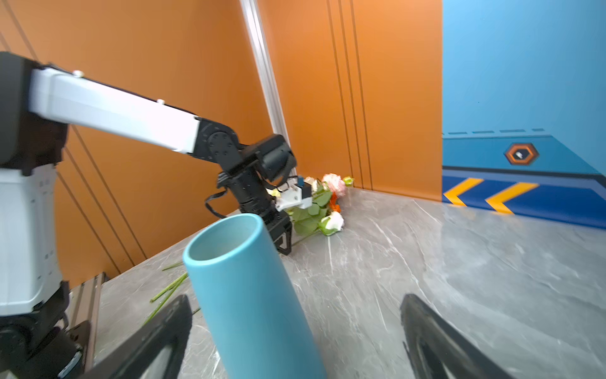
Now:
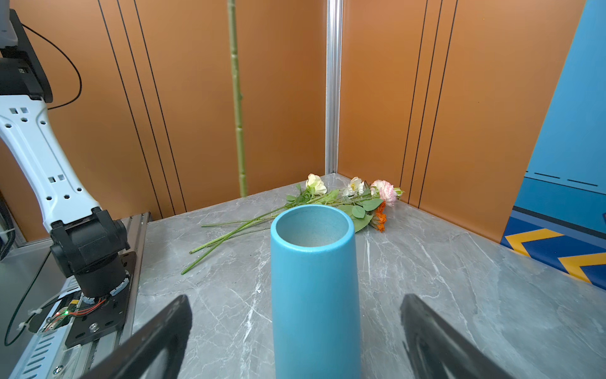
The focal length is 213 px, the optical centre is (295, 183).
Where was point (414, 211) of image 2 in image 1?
[368, 194]
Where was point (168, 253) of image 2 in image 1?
[127, 309]
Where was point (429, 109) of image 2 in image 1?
[356, 99]
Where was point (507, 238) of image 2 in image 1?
[446, 195]
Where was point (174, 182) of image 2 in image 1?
[125, 233]
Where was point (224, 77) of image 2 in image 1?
hidden
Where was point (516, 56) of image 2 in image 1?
[407, 39]
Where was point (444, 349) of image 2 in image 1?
on the gripper
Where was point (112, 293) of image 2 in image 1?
[60, 375]
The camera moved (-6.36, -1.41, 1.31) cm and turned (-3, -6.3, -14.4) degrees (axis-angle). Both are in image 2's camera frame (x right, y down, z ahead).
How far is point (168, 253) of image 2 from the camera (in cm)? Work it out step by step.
Match in image 1: (127, 309)
Lens distortion: small, but non-square pixels can throw off triangulation
Depth ≈ 49.8 cm
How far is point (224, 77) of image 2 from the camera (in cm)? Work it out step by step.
Match in image 1: hidden, so can't triangulate
Depth ≈ 68.1 cm
